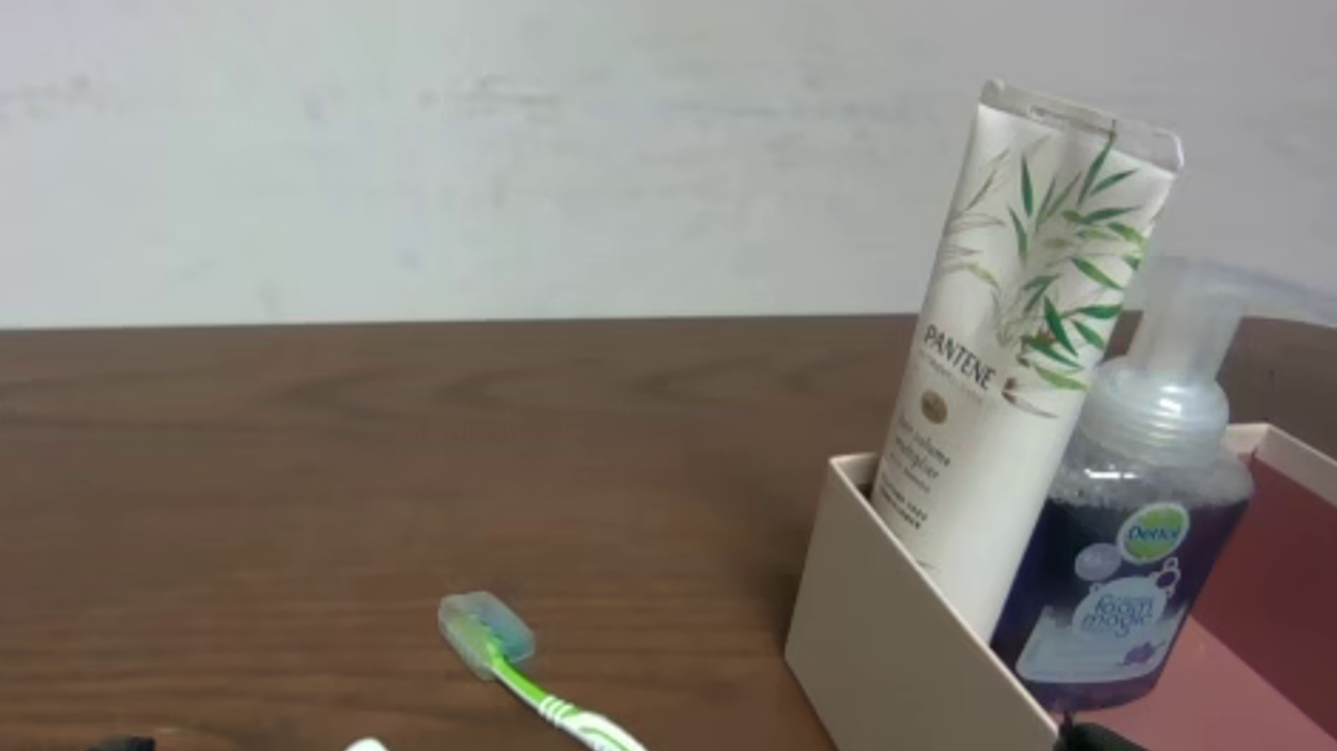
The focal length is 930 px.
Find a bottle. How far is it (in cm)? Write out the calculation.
Pixel: (1068, 174)
Endpoints: (909, 553), (1089, 110)
Size in pixels = √((1089 - 909)² + (553 - 110)²) = 478 px
Physical size ≈ 12.8 cm
Distance = focal length · physical size / size in pixels = 930 · 12.8 / 478 = 24.9 cm
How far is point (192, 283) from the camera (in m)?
0.578
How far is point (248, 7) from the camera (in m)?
0.504
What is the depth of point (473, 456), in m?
0.474
